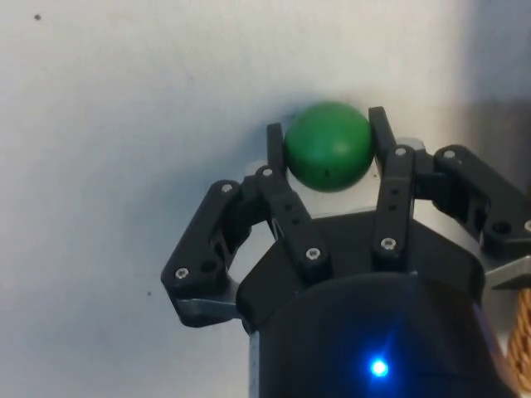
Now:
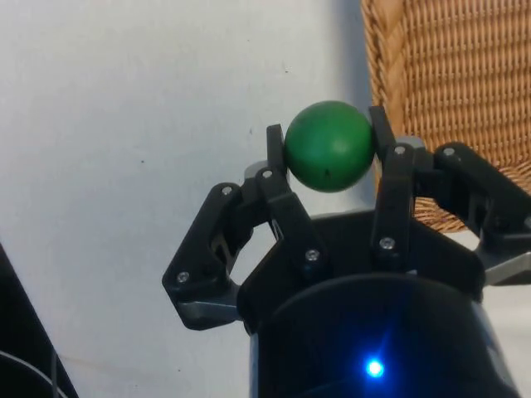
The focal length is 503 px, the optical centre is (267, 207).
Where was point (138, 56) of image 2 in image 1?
[145, 160]
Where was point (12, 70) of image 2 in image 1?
out of view
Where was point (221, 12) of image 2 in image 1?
[284, 96]
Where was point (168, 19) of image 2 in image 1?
[198, 107]
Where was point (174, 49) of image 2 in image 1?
[205, 149]
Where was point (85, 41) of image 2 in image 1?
[59, 140]
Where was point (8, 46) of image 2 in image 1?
out of view
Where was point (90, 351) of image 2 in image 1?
out of view
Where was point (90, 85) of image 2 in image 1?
[68, 201]
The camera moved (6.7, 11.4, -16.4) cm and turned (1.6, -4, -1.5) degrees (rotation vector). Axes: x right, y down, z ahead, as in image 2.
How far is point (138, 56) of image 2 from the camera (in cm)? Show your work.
Same point in image 1: (145, 160)
Lens distortion: small
With the camera's turn undone = (145, 160) rotated by (-1.6, 4, 1.5) degrees = (183, 172)
Parallax in y = 172 - 56 = 116 px
Pixels from centre = 172 - 207 = -35 px
Depth = (focal length × move down - pixels from centre × move ahead) / parallax = (503 × 11.4 - (-35) × (-16.4)) / 116 = (5734.2 - 574) / 116 = 5160.2 / 116 = 44.5 cm
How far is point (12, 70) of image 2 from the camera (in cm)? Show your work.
Same point in image 1: out of view, so can't triangulate
Estimated depth ≈ 45.8 cm
